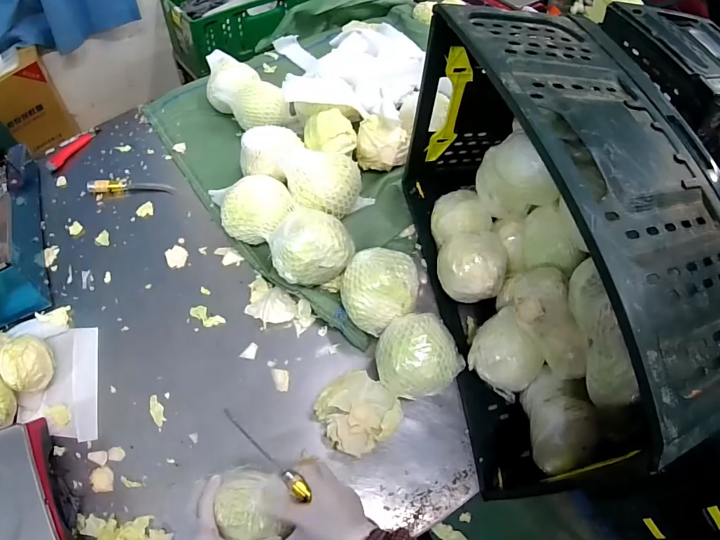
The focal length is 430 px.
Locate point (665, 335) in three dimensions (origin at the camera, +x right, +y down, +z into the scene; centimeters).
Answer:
(25.2, 5.7, 28.3)

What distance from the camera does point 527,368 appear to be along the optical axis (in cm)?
56.9

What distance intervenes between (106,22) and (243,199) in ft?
4.004

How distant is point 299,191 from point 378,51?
45.6 cm

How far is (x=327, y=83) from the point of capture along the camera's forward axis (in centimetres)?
78.2

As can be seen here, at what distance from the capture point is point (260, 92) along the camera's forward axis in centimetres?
82.6

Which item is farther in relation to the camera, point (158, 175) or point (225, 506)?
point (158, 175)

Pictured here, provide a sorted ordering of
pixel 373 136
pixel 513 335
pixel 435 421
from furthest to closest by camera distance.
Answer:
1. pixel 373 136
2. pixel 435 421
3. pixel 513 335

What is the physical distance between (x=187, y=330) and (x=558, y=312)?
551 mm

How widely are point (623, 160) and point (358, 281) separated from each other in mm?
392

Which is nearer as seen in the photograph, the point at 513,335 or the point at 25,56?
the point at 513,335

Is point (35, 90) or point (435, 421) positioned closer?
point (435, 421)

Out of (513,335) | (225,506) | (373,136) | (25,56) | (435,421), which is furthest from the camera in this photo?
(25,56)

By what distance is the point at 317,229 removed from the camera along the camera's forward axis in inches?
25.16

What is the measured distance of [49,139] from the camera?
1.275 metres

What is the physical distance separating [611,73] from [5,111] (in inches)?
67.03

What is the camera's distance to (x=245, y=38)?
4.717 ft

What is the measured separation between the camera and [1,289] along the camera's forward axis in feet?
1.893

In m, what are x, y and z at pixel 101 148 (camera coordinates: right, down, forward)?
(-0.587, -0.279, 0.835)

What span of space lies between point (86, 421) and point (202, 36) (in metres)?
1.333

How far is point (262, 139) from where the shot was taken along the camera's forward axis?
2.361 ft

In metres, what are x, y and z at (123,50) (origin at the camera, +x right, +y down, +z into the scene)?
(-0.954, -0.917, 1.424)

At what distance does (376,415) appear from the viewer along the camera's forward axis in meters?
0.612
